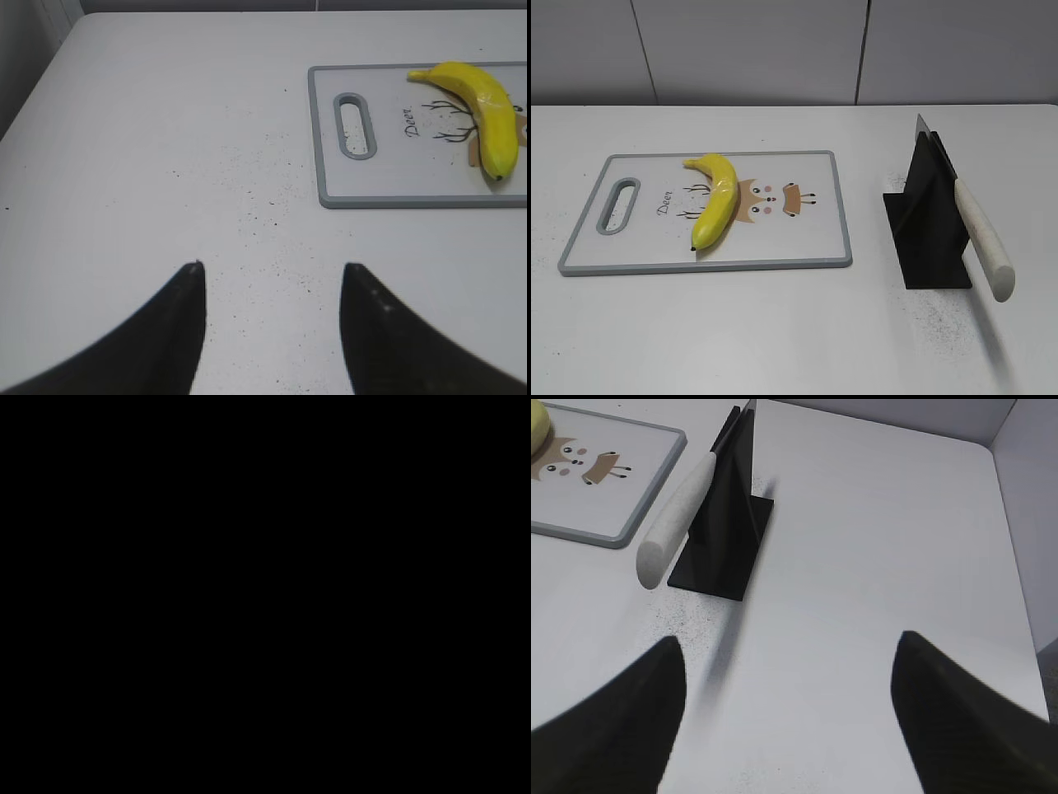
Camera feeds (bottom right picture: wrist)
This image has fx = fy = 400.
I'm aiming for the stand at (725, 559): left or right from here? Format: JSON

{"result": "left"}

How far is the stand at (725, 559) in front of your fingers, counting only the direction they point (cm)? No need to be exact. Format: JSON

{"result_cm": 30}

